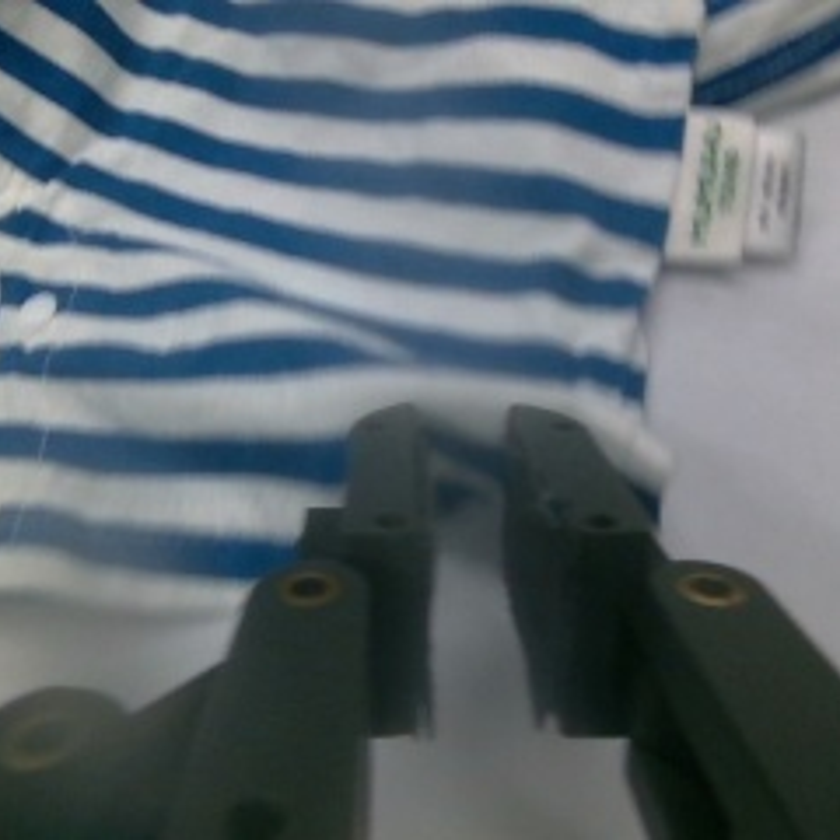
<question>How far does the camera sit from the white care label seen at [736, 197] in centimetres?</question>
<answer>The camera depth at the white care label seen at [736, 197] is 16.0 centimetres.</answer>
<question>What gripper opening do I need for the white care label seen at [736, 197] in centimetres?</question>
<answer>The breadth of the white care label seen at [736, 197] is about 2.5 centimetres.</answer>
